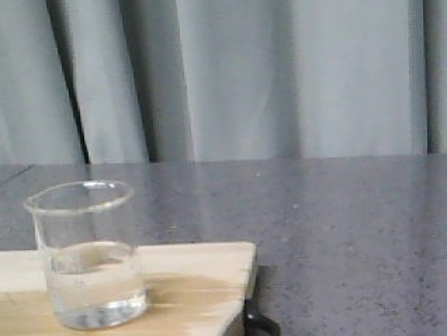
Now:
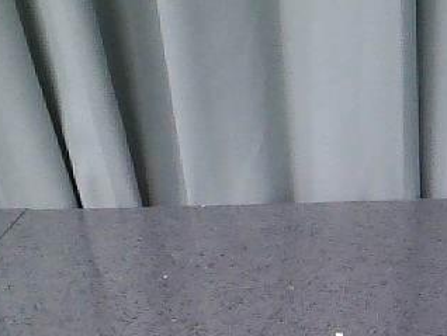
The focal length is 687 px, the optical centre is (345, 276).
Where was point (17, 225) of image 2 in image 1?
[24, 174]
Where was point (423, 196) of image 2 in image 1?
[431, 151]
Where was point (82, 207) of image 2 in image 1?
[89, 162]
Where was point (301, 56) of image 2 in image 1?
[309, 7]
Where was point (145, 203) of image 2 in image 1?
[152, 158]
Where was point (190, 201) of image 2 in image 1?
[197, 158]
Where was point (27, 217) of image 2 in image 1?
[34, 169]
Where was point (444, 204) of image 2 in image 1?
out of view
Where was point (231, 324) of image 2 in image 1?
[232, 228]
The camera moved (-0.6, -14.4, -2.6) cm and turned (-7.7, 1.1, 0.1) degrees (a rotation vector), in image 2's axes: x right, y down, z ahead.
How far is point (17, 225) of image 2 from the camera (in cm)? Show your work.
Same point in image 1: (24, 174)
Lens distortion: small
Corrected for the turn = (24, 174) rotated by (7.7, -1.1, -0.1) degrees = (-2, 76)
Shift in y = 76 - 225 = -149 px
Pixels from centre = 76 - 276 = -200 px
Depth = (focal length · move down - pixels from centre · move ahead) / shift = (687 · (-14.4) - (-200) · (-2.6)) / (-149) = (-9892.8 - 520) / (-149) = -10412.8 / (-149) = 69.9 cm
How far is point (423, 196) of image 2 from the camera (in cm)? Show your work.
Same point in image 1: (431, 151)
Lens distortion: small
Corrected for the turn = (431, 151) rotated by (7.7, -1.1, -0.1) degrees = (420, 53)
Shift in y = 53 - 196 = -143 px
Pixels from centre = 53 - 276 = -223 px
Depth = (focal length · move down - pixels from centre · move ahead) / shift = (687 · (-14.4) - (-223) · (-2.6)) / (-143) = (-9892.8 - 579.8) / (-143) = -10472.6 / (-143) = 73.2 cm
